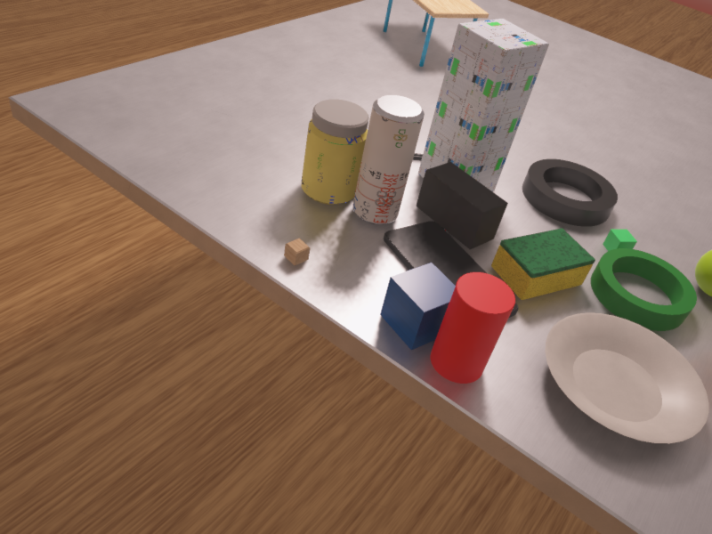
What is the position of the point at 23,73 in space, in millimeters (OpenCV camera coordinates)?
(-1131, -659, 2117)

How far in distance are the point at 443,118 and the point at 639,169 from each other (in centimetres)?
35.6

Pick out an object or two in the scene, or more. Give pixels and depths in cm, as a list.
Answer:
- can (387,158): 63.5 cm

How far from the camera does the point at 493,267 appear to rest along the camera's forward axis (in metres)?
0.666

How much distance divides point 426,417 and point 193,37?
195.3 cm

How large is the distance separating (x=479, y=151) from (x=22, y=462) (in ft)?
3.134

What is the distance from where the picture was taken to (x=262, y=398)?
4.219ft

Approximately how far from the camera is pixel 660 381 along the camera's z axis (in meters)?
0.575

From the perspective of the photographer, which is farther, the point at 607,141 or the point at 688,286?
the point at 607,141

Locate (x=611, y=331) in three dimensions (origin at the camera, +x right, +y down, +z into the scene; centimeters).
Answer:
(24.8, 6.3, 60.4)

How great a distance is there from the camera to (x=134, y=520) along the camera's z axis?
105.7 cm

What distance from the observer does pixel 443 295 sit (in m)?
0.548

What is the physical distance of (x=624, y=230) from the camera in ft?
2.386

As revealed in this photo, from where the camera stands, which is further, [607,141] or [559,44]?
[559,44]

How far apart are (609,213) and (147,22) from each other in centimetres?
238.0

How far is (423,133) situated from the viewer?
0.873 metres

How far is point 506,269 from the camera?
25.46 inches

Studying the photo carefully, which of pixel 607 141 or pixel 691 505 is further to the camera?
pixel 607 141
